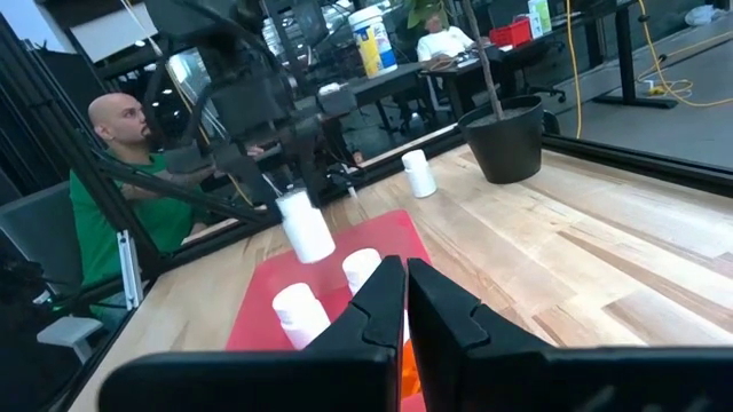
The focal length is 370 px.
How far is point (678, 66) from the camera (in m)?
3.487
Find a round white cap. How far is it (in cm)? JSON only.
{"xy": [360, 264], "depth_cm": 34.6}
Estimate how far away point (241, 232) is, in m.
0.796
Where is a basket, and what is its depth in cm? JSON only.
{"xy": [512, 34], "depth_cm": 262.6}
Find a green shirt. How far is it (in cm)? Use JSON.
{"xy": [164, 213], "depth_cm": 151.7}
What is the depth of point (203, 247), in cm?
79.0
